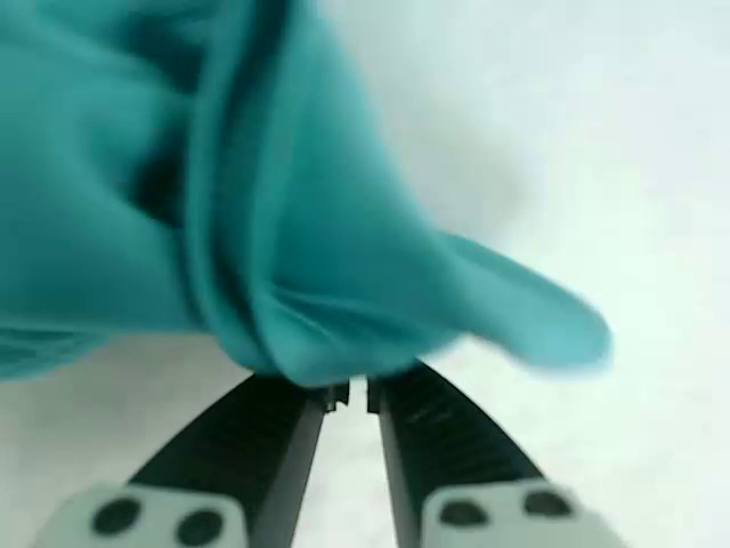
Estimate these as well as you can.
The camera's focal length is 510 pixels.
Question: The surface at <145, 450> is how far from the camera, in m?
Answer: Roughly 0.142 meters

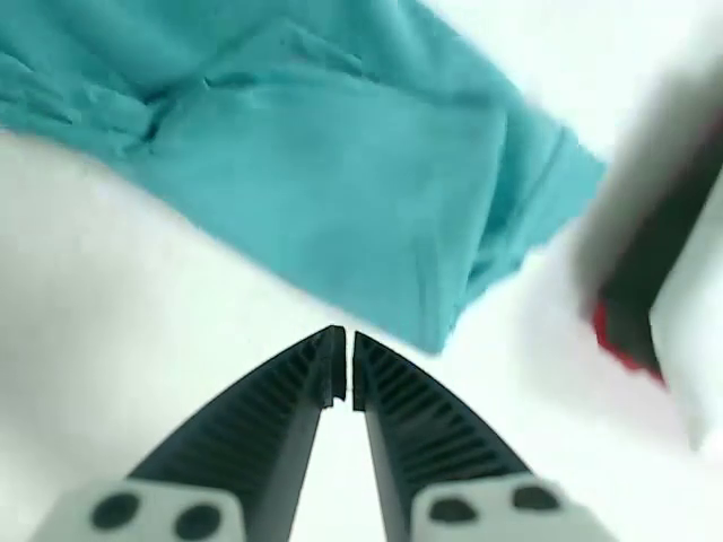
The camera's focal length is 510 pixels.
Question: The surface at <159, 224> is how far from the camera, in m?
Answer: Roughly 0.214 meters

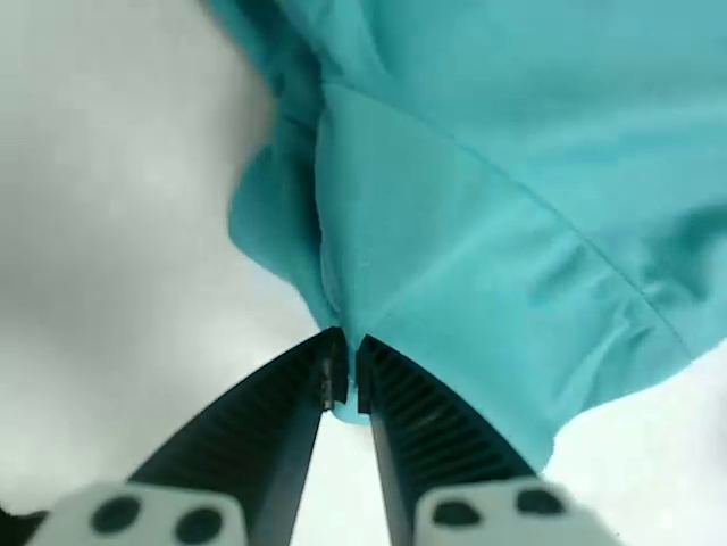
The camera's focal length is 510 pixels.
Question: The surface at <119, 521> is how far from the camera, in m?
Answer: Roughly 0.070 meters

